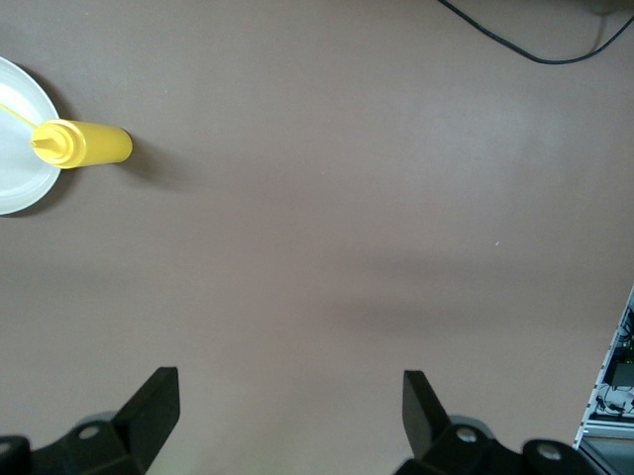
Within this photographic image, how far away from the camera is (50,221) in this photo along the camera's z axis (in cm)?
51.7

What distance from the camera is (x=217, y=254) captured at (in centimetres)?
55.3

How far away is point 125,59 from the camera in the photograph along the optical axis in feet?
1.587

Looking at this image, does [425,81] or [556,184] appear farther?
[556,184]

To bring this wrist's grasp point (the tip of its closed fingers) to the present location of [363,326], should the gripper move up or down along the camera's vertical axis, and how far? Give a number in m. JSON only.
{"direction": "down", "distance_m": 0.077}

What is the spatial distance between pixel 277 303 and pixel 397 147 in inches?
11.38

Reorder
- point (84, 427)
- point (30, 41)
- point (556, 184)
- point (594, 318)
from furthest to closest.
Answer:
point (594, 318)
point (556, 184)
point (30, 41)
point (84, 427)

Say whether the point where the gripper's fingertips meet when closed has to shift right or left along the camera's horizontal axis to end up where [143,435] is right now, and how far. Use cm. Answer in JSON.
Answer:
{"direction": "left", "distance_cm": 4.5}

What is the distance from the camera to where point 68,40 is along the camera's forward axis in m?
0.472

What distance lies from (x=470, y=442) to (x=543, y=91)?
1.977 feet

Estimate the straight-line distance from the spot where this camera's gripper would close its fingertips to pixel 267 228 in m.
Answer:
0.401

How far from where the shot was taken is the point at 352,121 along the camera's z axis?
0.534m

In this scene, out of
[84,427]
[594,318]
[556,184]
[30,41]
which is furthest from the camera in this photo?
[594,318]

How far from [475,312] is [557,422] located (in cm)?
29.2

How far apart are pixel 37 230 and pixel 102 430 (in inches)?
20.76

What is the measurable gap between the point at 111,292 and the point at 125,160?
19.0cm

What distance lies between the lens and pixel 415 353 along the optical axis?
0.628m

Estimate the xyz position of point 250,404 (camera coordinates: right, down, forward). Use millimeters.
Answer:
(-112, 266, 614)

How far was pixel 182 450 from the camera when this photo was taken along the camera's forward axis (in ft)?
2.034

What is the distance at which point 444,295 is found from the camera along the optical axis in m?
0.611

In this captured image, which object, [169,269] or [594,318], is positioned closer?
[169,269]

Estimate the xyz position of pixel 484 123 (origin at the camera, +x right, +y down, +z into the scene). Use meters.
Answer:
(0.241, -0.170, 0.556)

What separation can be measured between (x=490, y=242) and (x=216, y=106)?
0.455 metres

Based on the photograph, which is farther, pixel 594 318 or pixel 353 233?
pixel 594 318

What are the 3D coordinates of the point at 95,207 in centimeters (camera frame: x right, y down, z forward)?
(-30.6, -4.4, 51.9)

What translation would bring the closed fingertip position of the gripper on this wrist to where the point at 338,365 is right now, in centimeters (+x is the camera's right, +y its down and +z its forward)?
(4.1, 14.4, 45.3)

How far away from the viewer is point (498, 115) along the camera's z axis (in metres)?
0.556
